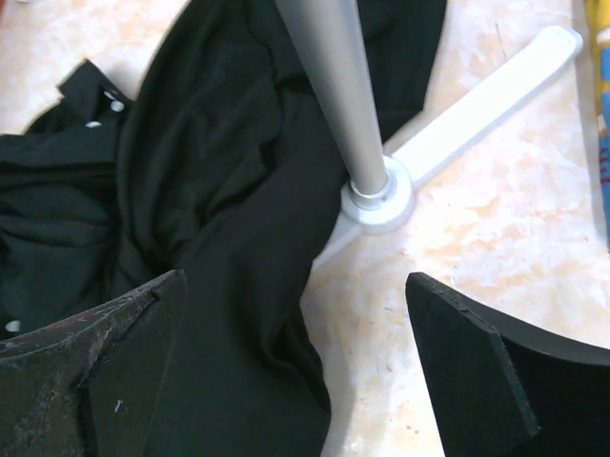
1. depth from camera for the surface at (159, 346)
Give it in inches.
Approximately 5.0 in
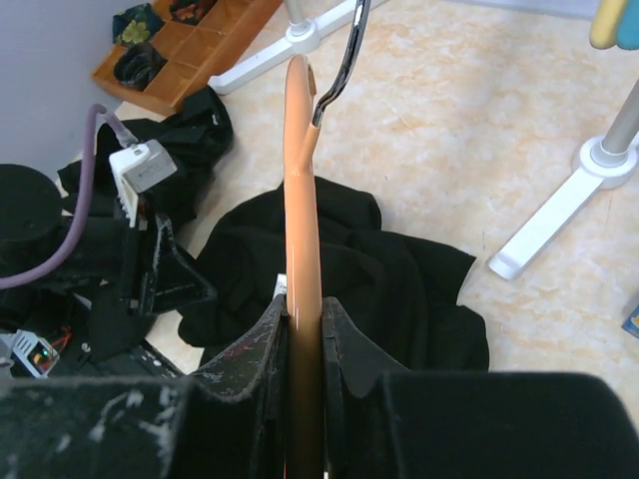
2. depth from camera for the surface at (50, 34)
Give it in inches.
Approximately 27.3 in
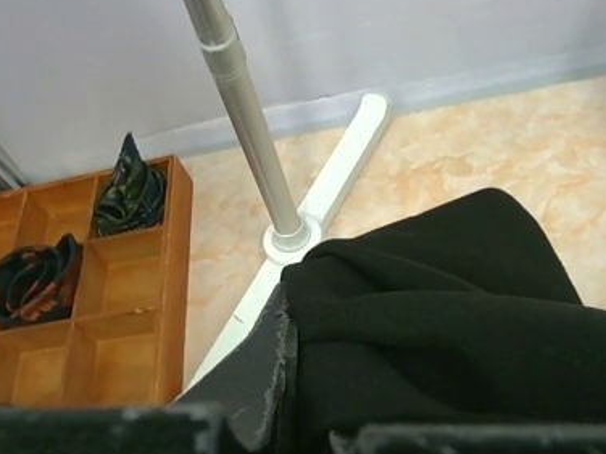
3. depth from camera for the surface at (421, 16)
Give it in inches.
Approximately 24.2 in
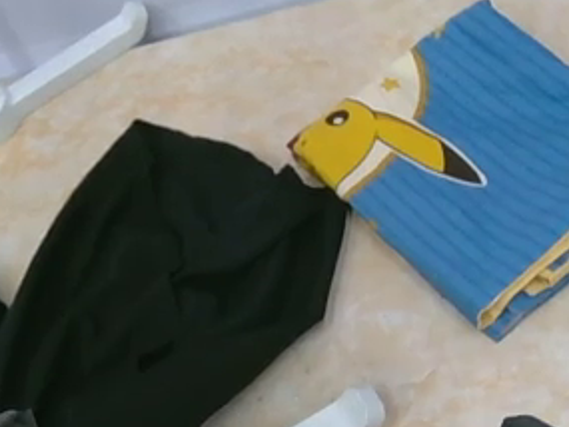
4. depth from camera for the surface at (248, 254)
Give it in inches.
Approximately 22.6 in
